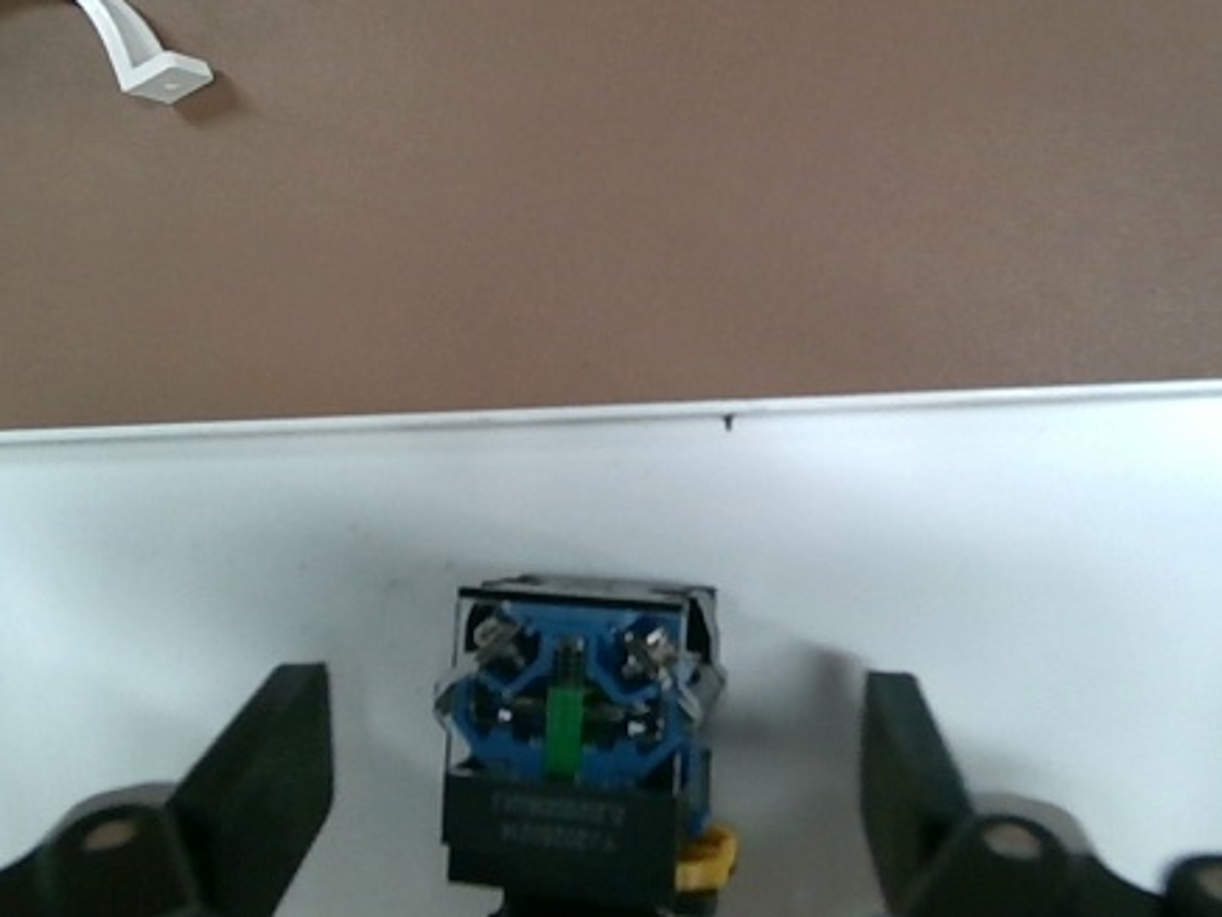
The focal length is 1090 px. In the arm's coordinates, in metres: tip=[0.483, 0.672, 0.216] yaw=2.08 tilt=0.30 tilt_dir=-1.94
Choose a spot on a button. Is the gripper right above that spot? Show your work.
Button: pixel (578, 744)
Spot straight below the gripper: (605, 707)
Offset right in the image ≈ 0.000 m
Offset up in the image ≈ -0.001 m
Image right, in the arm's axes = (cos(yaw), sin(yaw)) = (cos(2.08), sin(2.08)) = (-0.487, 0.873)
Image up, in the arm's axes = (-sin(yaw), cos(yaw)) = (-0.873, -0.487)
Move = offset right × image right + offset up × image up = 0.000 × (-0.487, 0.873) + (-0.001) × (-0.873, -0.487) = (0.001, 0.000) m
Goal = tip + move = (0.483, 0.672) + (0.001, 0.000) = (0.484, 0.672) m
Length of the move = √(0.001² + 0.000²) = 0.001 m
Lined up (within 0.02 m)? 0.001 < 0.02, so yes
